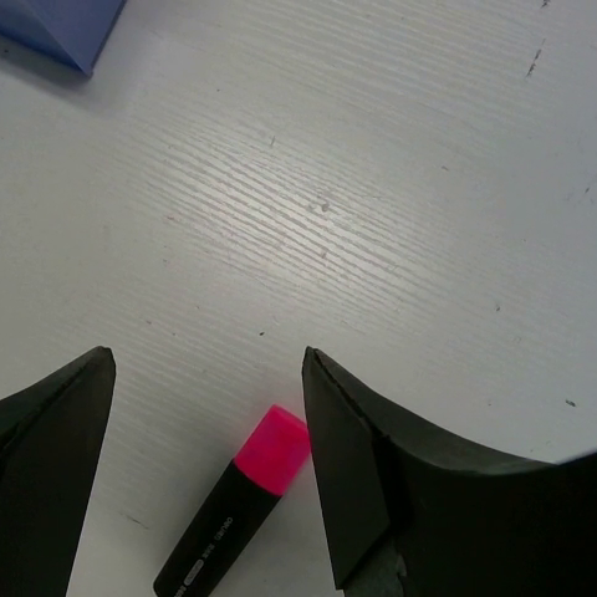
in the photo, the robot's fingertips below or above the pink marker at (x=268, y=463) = Above.
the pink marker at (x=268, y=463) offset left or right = 24 millimetres right.
